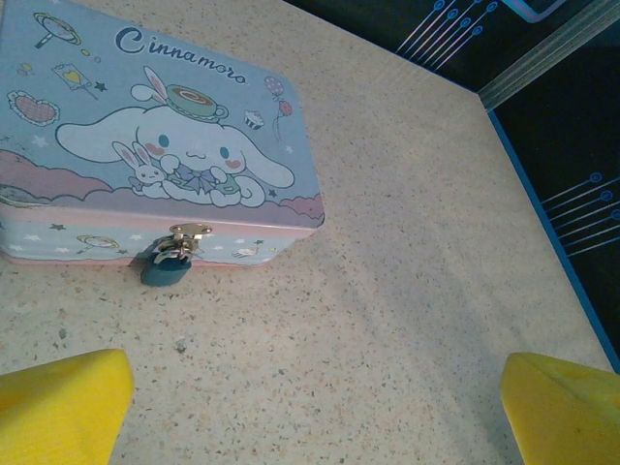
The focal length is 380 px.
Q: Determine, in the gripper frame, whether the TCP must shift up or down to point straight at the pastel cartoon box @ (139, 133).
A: up
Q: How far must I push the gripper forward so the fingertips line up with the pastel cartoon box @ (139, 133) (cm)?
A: 12.7 cm
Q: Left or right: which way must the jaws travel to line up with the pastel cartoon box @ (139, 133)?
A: left
